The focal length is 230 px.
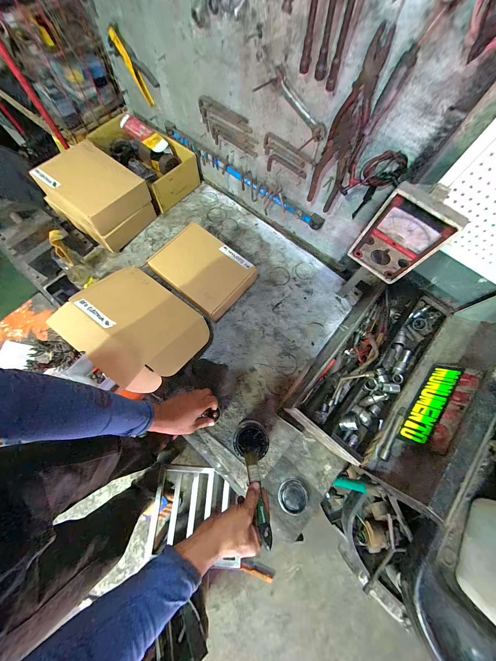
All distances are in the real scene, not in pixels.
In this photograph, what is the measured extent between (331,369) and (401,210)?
0.390 metres

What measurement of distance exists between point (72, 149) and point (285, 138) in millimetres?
787

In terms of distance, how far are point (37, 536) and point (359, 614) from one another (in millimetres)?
1345

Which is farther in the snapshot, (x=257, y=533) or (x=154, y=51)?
(x=154, y=51)

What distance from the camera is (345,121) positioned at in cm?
44.1

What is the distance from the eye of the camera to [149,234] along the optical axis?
821 millimetres

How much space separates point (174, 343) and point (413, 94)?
0.654 m

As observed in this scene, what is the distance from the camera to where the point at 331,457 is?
0.630 meters

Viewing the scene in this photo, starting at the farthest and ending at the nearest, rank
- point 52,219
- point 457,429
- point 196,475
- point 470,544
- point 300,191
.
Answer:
point 196,475 → point 52,219 → point 300,191 → point 457,429 → point 470,544

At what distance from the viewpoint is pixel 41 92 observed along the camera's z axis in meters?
0.810

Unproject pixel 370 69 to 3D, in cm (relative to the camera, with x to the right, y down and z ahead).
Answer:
(20.0, -42.4, 37.3)

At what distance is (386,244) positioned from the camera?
45.1 cm

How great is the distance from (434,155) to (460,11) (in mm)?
178

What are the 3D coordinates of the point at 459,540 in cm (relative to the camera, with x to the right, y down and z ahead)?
(33.9, 33.5, 36.7)

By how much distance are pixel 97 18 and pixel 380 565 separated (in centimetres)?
162.2

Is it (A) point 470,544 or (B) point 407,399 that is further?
(B) point 407,399

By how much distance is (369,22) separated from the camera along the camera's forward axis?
34.6cm

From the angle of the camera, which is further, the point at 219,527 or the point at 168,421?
the point at 168,421

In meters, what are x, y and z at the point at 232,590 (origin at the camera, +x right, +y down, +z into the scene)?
(-0.066, 1.123, 0.990)

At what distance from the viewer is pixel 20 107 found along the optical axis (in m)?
0.896

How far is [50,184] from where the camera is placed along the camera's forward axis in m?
0.678

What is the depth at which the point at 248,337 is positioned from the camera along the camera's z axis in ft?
2.343

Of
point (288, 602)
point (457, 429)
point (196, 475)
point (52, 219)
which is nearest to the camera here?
point (457, 429)
